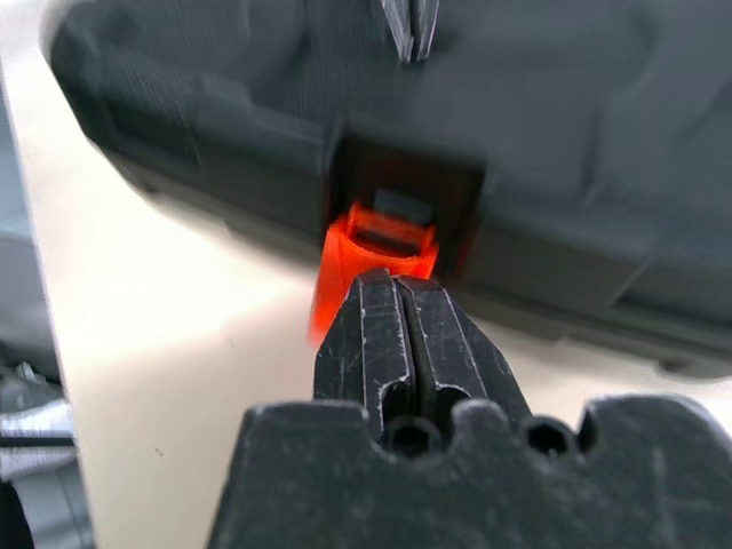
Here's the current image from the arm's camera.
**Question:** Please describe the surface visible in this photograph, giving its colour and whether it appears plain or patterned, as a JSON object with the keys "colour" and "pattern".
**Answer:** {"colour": "light cream", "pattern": "plain"}

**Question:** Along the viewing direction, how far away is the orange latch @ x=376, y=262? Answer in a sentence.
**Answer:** It's roughly 0.108 m from the lens.

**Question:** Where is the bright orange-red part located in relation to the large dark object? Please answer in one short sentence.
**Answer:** The orange-red part is at a recess in the side of the dark case.

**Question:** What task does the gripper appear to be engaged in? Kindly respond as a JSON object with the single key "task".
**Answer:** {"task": "reaching towards the latch of a case, apparently to open or close it"}

